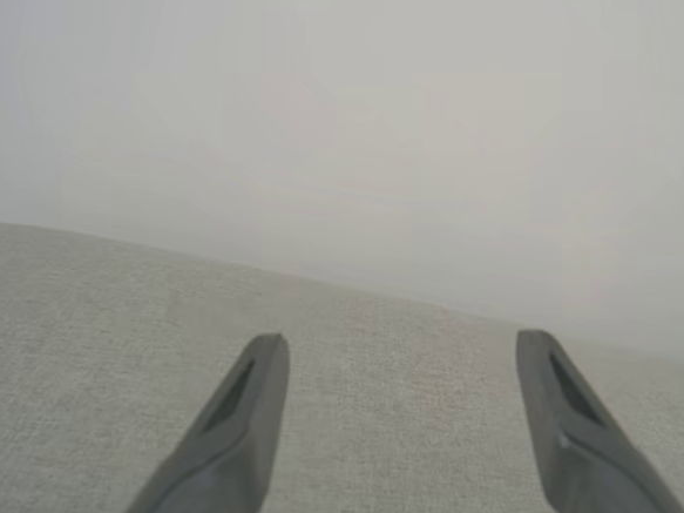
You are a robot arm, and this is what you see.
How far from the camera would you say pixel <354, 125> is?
19.6 inches
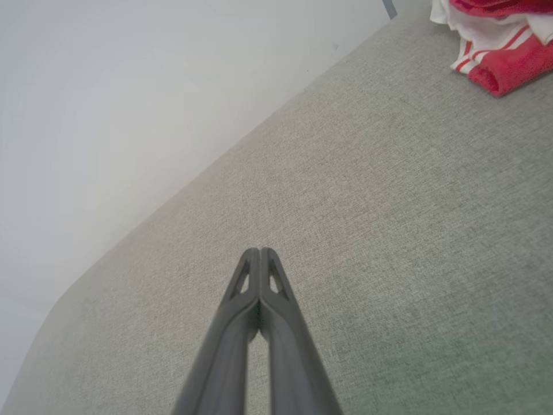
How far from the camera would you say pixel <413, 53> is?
10.1 inches
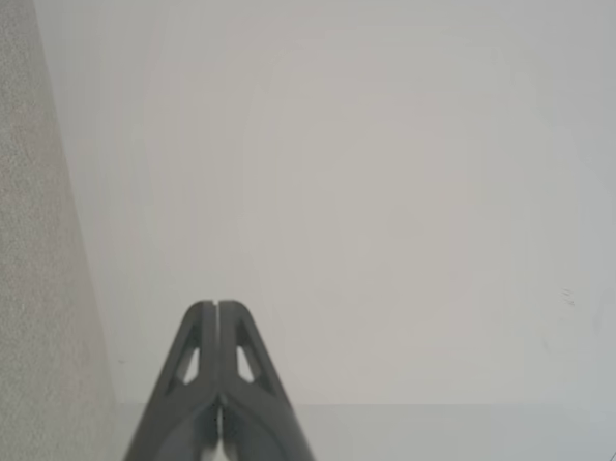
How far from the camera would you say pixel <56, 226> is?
13.5 inches
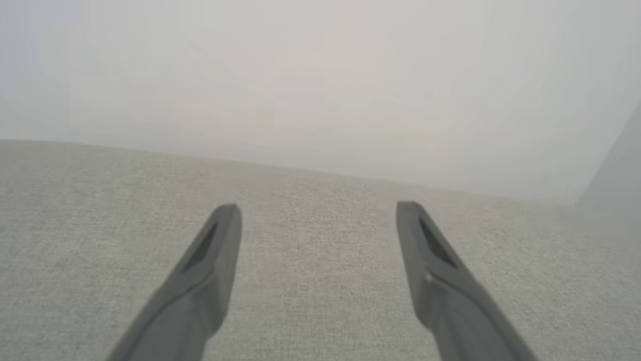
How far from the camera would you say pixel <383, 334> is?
9.6 inches
